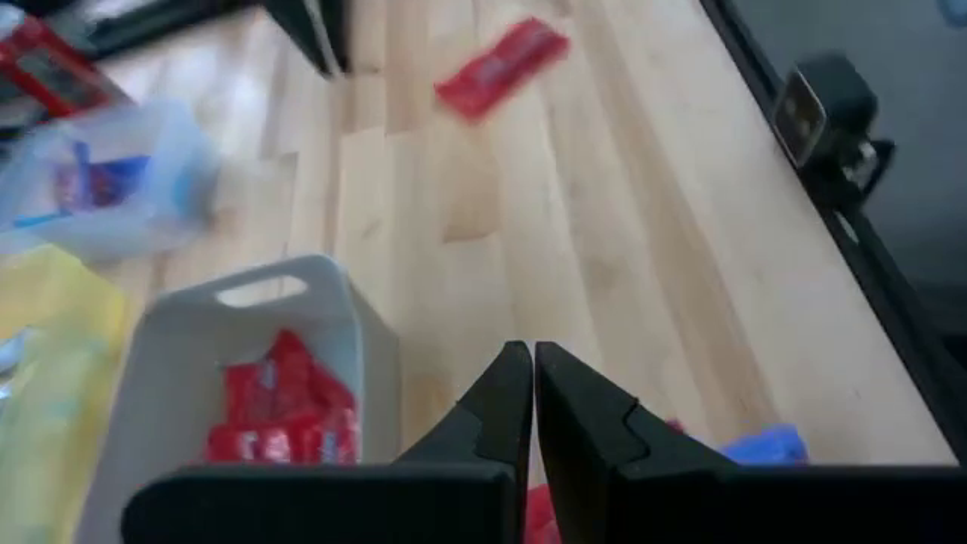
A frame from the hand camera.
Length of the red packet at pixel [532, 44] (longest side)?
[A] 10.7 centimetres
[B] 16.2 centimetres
[A]
